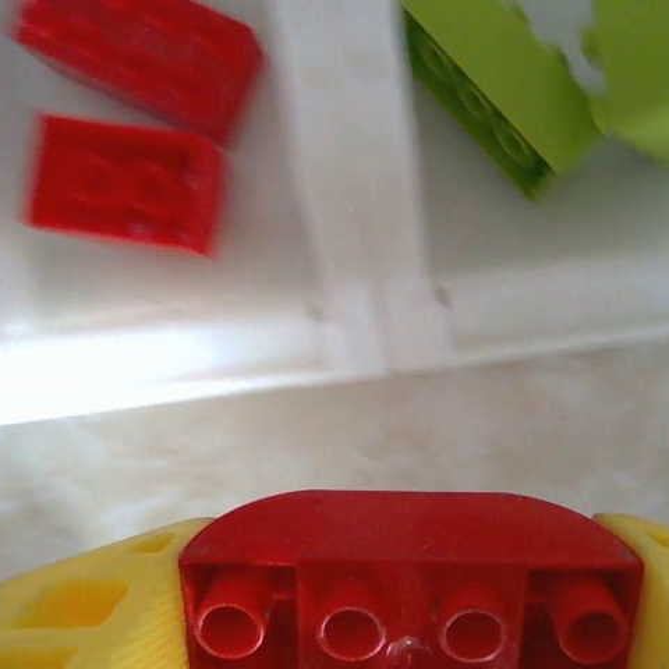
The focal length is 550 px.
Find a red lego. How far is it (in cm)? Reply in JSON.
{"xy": [301, 579], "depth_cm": 6.6}
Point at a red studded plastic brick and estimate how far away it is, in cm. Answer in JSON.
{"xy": [116, 181], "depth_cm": 14.9}
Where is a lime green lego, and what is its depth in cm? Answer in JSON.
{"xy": [509, 87], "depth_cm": 13.5}
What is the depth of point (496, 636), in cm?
6.5
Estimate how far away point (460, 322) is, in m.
0.130
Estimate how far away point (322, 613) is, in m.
0.065
